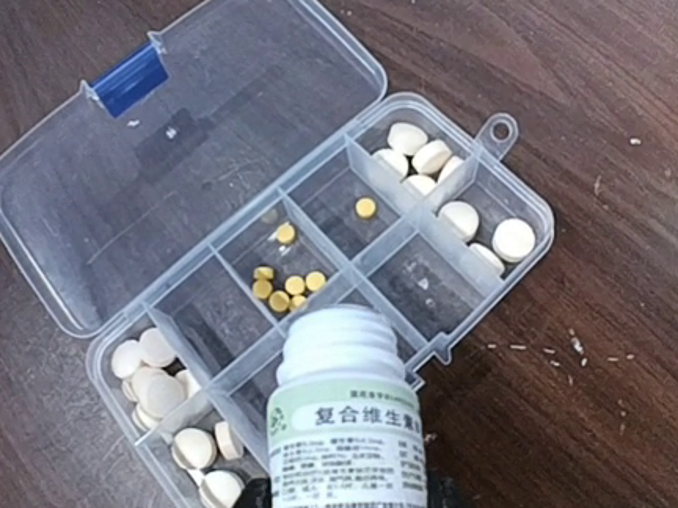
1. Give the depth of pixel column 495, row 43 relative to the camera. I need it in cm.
18.1 centimetres
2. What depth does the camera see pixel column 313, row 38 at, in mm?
190 millimetres
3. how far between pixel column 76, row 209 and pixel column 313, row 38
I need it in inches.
4.3 inches
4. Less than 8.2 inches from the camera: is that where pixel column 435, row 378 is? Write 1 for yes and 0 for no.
1
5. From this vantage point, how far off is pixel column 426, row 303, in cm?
14.2 centimetres
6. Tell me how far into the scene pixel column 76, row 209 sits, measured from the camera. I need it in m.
0.176 metres
